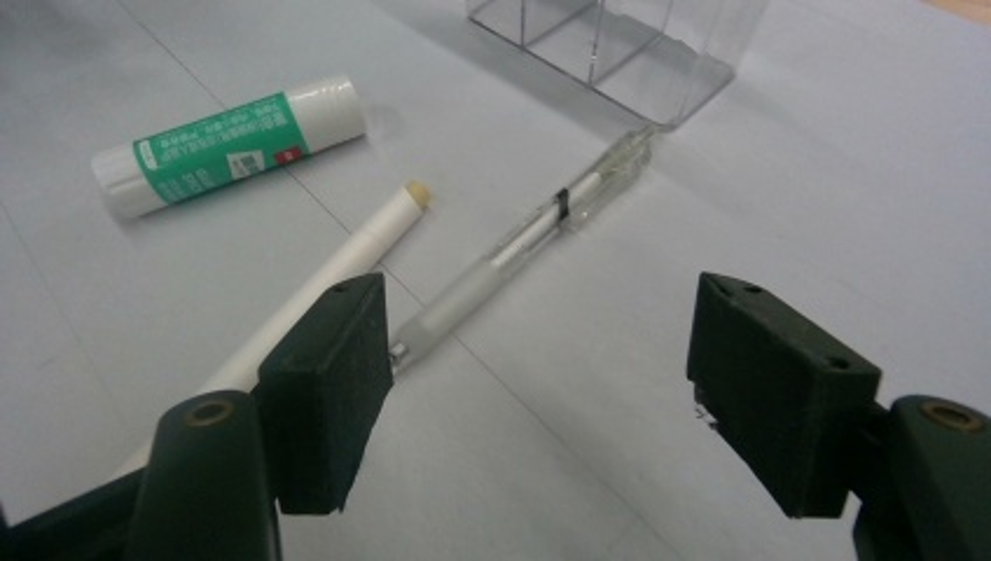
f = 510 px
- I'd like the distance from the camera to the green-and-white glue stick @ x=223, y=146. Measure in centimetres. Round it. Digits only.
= 19
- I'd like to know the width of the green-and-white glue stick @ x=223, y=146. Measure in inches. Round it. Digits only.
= 1
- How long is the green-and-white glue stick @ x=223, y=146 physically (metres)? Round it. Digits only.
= 0.10
